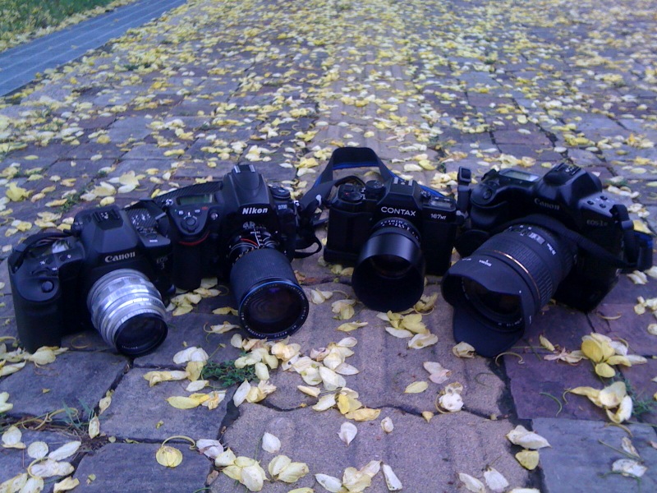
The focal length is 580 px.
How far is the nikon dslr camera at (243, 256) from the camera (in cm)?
59.7
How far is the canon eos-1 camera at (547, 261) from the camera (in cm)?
57.0
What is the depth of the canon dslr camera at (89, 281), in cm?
52.8
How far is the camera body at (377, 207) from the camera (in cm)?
64.5
